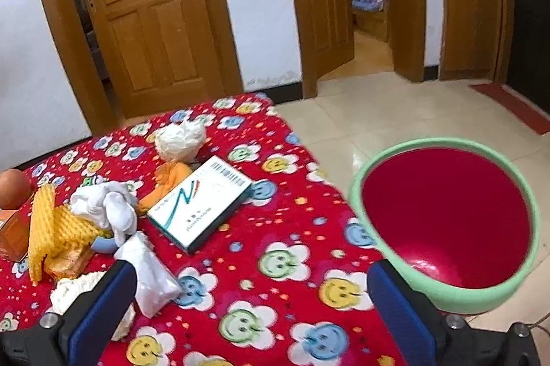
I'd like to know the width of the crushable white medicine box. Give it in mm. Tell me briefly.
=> Just about 52 millimeters.
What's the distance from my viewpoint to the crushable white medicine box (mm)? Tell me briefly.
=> About 250 millimeters.
